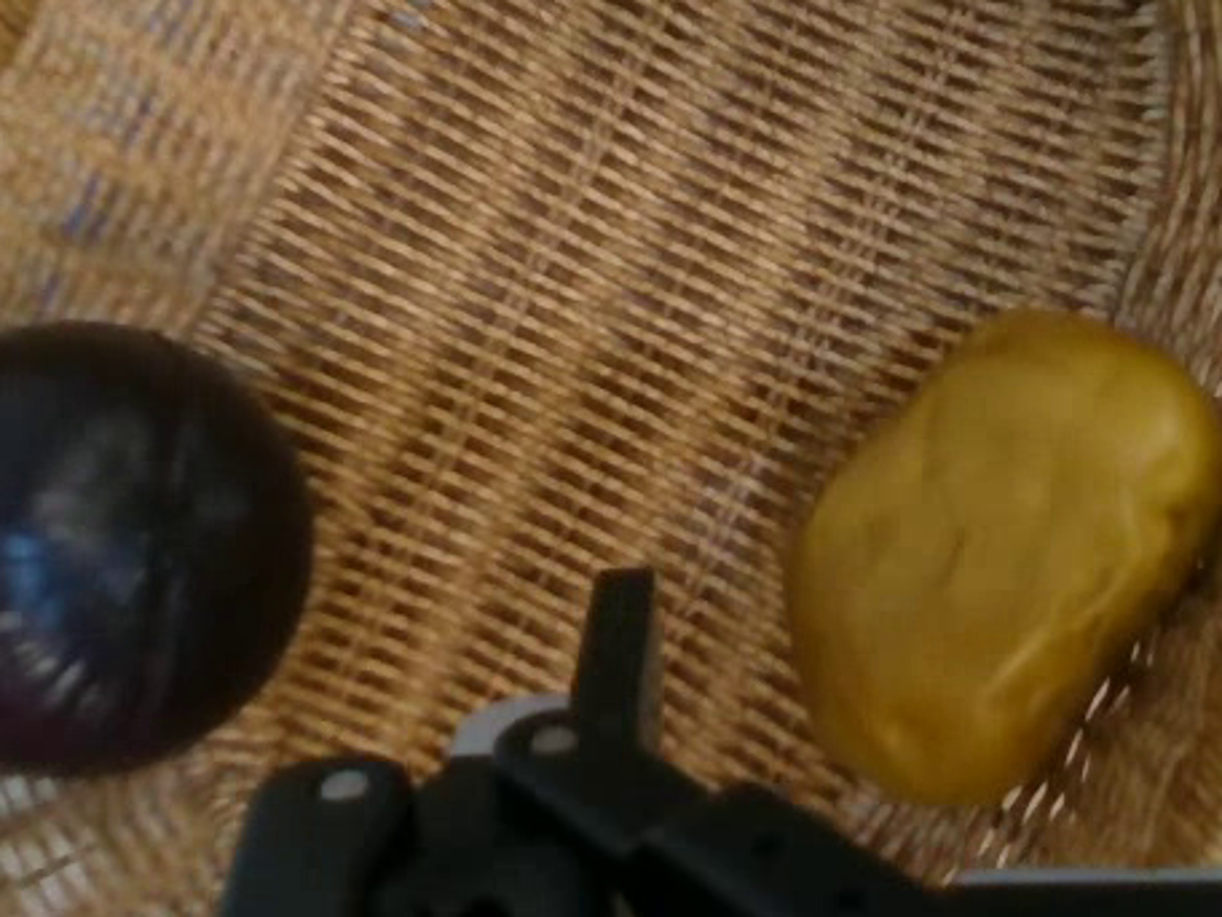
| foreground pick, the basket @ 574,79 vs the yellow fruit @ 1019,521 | the yellow fruit |
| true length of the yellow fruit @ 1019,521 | 91 mm |
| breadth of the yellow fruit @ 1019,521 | 55 mm |
